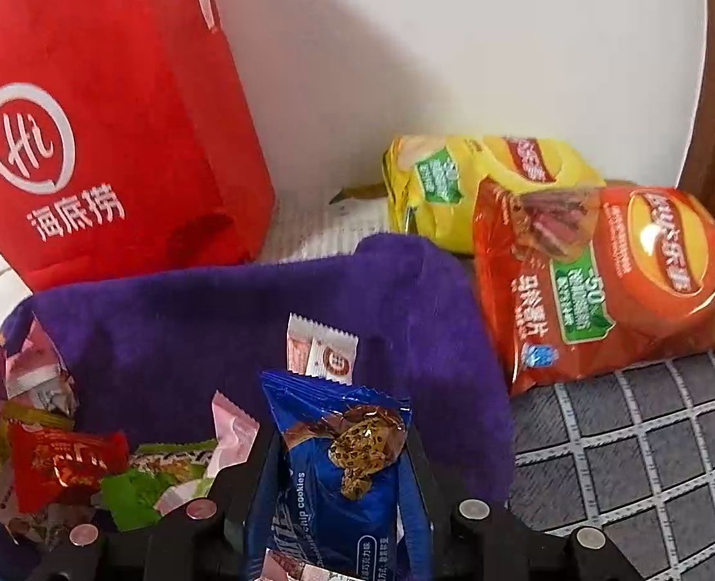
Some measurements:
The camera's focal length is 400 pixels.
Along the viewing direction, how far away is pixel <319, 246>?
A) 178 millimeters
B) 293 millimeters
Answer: B) 293 millimeters
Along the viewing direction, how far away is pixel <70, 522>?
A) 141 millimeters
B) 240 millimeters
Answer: A) 141 millimeters
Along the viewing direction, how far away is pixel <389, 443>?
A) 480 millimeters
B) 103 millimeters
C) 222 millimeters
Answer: B) 103 millimeters
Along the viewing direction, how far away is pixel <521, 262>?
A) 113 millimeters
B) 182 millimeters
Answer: B) 182 millimeters
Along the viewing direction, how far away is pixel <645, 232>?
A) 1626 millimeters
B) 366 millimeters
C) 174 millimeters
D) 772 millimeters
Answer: C) 174 millimeters
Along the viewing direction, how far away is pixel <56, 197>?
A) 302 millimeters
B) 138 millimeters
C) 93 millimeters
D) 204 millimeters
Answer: D) 204 millimeters
